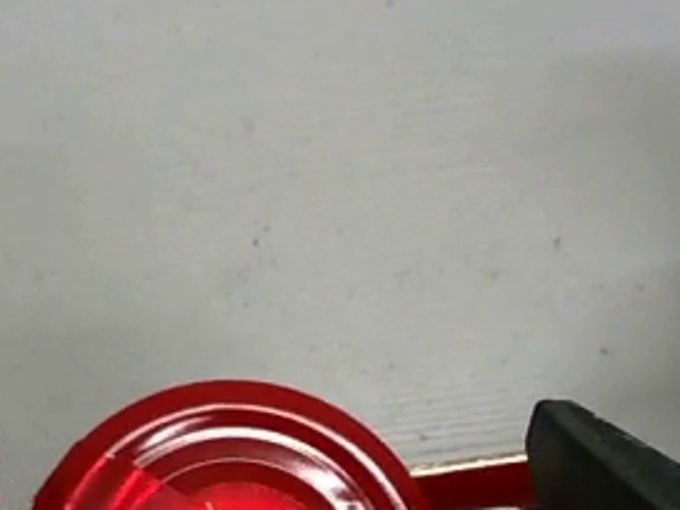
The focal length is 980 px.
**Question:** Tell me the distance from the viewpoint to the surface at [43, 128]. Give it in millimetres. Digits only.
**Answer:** 324

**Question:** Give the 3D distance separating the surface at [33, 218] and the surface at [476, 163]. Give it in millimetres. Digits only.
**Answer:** 152

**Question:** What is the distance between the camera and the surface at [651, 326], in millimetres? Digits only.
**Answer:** 330

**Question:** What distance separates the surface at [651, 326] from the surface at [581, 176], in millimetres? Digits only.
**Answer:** 59

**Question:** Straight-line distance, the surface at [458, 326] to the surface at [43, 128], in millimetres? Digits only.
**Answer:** 152

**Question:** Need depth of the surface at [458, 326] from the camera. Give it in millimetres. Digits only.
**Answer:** 318

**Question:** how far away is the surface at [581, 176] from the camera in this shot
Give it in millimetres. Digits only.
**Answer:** 352

